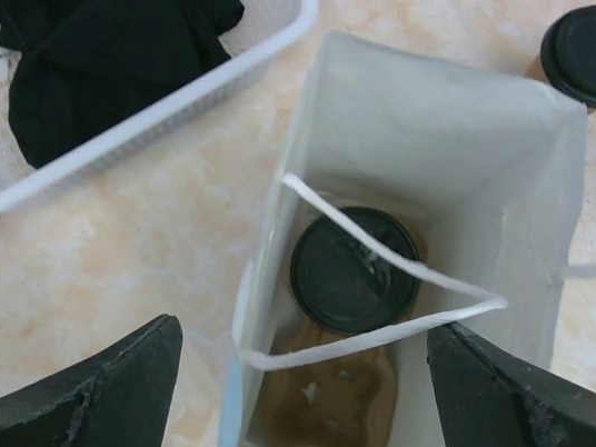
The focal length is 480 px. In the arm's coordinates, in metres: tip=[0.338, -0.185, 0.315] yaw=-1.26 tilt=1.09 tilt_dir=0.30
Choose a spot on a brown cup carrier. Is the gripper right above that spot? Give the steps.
Brown cup carrier: at (328, 399)
Going straight down, the gripper lands at: (292, 359)
Offset right in the image ≈ 0.032 m
Offset up in the image ≈ -0.034 m
Image right, in the arm's axes = (cos(yaw), sin(yaw)) = (cos(-1.26), sin(-1.26)) = (0.306, -0.952)
Image up, in the arm's axes = (-sin(yaw), cos(yaw)) = (0.952, 0.306)
Move = offset right × image right + offset up × image up = 0.032 × (0.306, -0.952) + (-0.034) × (0.952, 0.306) = (-0.023, -0.041) m
New position = tip + move = (0.338, -0.185) + (-0.023, -0.041) = (0.315, -0.226) m
Distance to move = √((-0.023)² + (-0.041)²) = 0.047 m
Lined up (within 0.02 m)? 0.047 ≥ 0.02, so no
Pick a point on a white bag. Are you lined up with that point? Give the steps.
White bag: at (437, 141)
Going straight down, the gripper lands at: (292, 359)
Offset right in the image ≈ 0.074 m
Offset up in the image ≈ 0.109 m
Image right, in the arm's axes = (cos(yaw), sin(yaw)) = (cos(-1.26), sin(-1.26)) = (0.306, -0.952)
Image up, in the arm's axes = (-sin(yaw), cos(yaw)) = (0.952, 0.306)
Move = offset right × image right + offset up × image up = 0.074 × (0.306, -0.952) + 0.109 × (0.952, 0.306) = (0.126, -0.037) m
New position = tip + move = (0.338, -0.185) + (0.126, -0.037) = (0.464, -0.222) m
Distance to move = √(0.126² + (-0.037)²) = 0.131 m
Lined up (within 0.02 m)? 0.131 ≥ 0.02, so no
